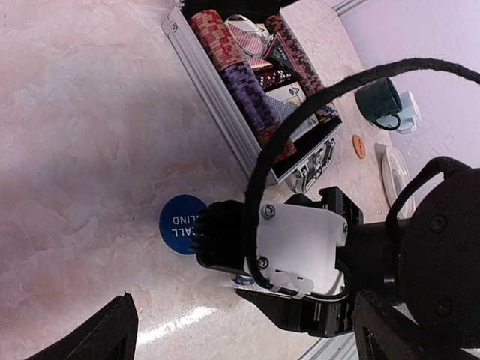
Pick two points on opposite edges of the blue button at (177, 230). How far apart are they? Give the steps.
Physical span: about 4.7 cm
Endpoints: (172, 250), (187, 195)
Span in pixels = sqrt((187 - 172)^2 + (250 - 195)^2) = 57 px
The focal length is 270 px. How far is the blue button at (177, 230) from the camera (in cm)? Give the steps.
Depth = focal length * physical span / span in pixels = 270 * 4.7 / 57 = 22.3 cm
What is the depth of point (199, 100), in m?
0.251
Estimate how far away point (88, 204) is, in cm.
16.5
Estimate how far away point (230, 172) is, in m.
0.255
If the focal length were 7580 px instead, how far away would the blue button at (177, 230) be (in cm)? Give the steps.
Depth = focal length * physical span / span in pixels = 7580 * 4.7 / 57 = 625.0 cm
